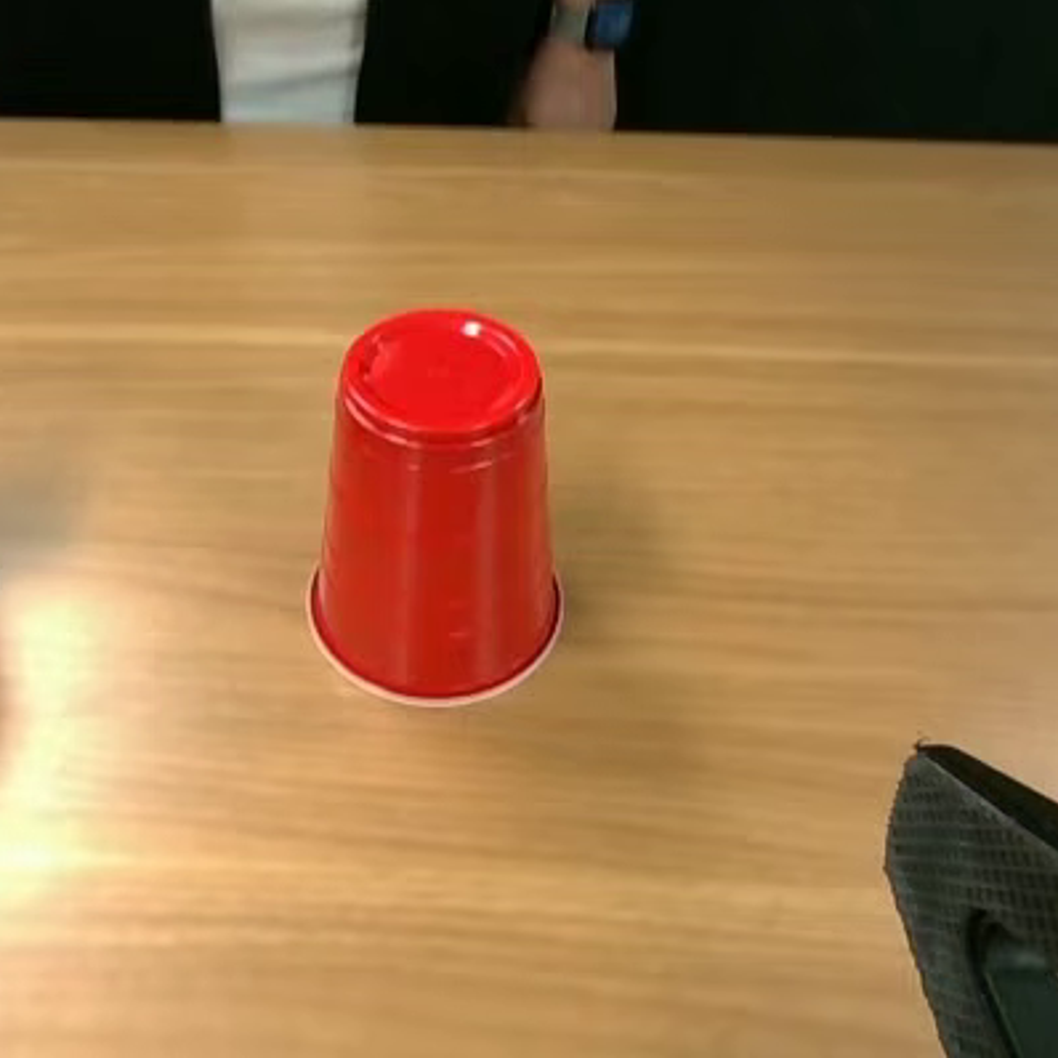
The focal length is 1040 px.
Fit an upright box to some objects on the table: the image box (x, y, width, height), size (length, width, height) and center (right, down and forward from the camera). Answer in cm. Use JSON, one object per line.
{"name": "red plastic cup", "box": [308, 311, 253, 393], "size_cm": [7.5, 7.3, 11.2], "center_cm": [-3.3, 0.0, 34.6]}

